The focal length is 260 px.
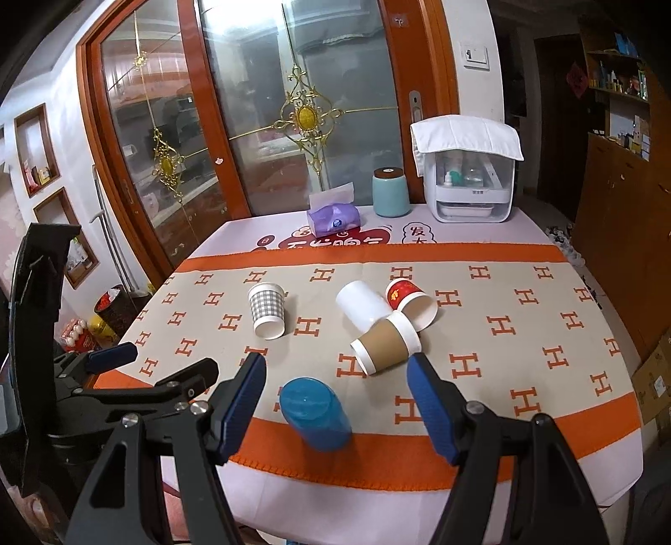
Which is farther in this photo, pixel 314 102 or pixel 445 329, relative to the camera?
pixel 314 102

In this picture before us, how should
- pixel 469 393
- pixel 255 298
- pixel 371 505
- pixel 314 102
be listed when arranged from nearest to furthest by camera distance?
pixel 371 505, pixel 469 393, pixel 255 298, pixel 314 102

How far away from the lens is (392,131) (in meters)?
0.69

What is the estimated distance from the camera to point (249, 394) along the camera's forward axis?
94mm

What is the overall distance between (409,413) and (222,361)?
0.33 m

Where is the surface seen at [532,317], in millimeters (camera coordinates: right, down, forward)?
(359, 54, 368)

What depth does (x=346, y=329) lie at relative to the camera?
43.6 centimetres

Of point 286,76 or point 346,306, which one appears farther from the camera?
point 286,76

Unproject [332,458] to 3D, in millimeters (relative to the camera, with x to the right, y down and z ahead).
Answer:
(-5, 214, 271)

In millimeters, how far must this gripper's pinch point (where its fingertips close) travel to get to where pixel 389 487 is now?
230

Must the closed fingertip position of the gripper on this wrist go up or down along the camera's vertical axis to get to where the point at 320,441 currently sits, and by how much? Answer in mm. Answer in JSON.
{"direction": "down", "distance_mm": 139}

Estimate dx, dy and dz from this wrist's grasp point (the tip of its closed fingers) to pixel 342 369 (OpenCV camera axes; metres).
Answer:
(0.008, 0.087, 0.248)

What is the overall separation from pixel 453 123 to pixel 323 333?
58.7 cm

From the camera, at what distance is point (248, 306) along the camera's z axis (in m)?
0.53

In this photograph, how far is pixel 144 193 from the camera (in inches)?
41.05

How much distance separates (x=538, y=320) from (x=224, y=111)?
3.559 feet

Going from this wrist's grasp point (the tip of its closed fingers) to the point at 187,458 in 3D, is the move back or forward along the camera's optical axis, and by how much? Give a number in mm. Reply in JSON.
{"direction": "back", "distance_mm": 79}

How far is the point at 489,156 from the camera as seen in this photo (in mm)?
513

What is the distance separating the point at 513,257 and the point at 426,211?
32.1 cm

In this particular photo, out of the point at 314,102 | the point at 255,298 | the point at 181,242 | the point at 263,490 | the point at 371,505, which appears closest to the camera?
the point at 371,505

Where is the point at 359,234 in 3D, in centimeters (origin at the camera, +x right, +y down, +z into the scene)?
(6.2, -14.4, 68.1)

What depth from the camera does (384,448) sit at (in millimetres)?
272

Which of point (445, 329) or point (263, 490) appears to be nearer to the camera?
point (263, 490)

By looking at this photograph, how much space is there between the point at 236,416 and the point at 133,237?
59.58 inches

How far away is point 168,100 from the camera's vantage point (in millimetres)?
773

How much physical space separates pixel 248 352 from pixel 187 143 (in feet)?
3.25

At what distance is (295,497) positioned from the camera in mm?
233
